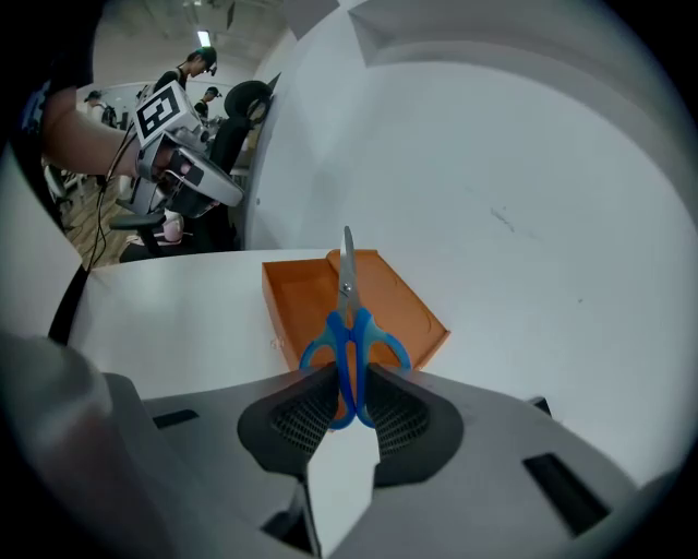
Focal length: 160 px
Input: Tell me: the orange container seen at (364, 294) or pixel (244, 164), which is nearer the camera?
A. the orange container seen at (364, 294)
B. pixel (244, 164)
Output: A.
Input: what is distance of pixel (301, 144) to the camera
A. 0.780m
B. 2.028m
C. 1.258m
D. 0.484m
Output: D.
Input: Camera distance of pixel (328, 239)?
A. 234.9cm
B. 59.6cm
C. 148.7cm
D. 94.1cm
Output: B.
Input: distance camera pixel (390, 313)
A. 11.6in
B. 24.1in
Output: A.
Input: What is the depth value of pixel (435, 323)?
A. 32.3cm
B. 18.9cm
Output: A.
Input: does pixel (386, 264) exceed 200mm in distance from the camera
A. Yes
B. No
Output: A.
